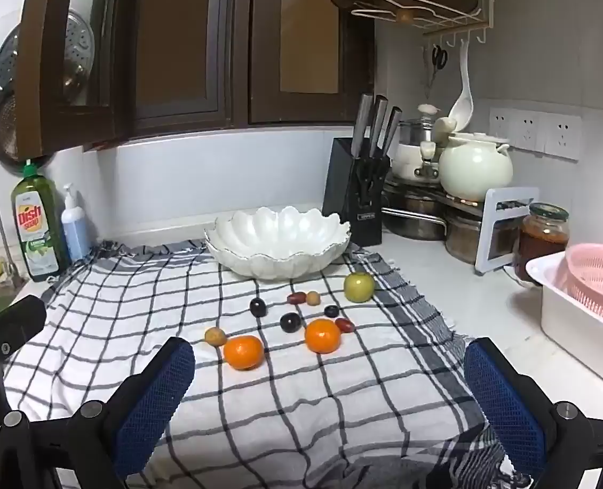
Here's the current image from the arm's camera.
Relative to point (517, 123), point (306, 130) is further back by 18.8 centimeters.
Relative to point (506, 395), point (195, 157) is further back by 63.9 centimeters.
Relative to point (389, 249), point (384, 83) is further back by 10.6 centimeters.
From where the picture was taken, point (198, 77) is about 77.4 centimeters away.
